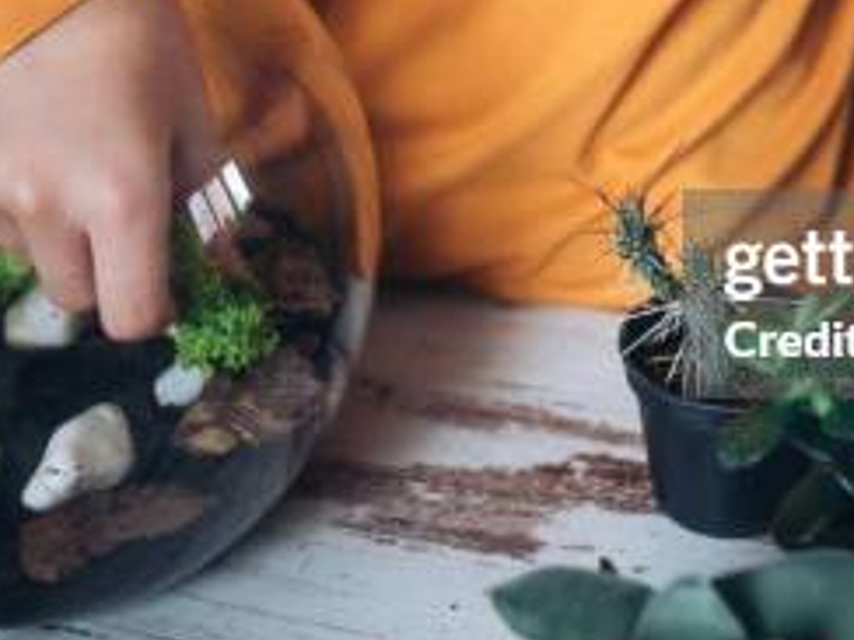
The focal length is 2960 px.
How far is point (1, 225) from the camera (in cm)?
90.2
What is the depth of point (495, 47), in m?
1.087
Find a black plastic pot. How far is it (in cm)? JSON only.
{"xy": [701, 459], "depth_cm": 93.3}
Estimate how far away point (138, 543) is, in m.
0.908
